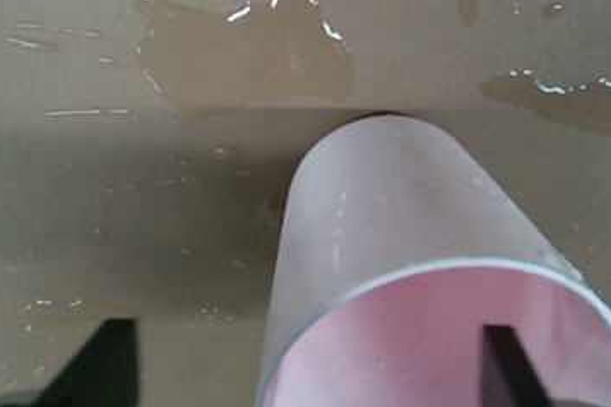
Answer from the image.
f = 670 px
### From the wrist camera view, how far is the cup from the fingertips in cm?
I estimate 5.9 centimetres.

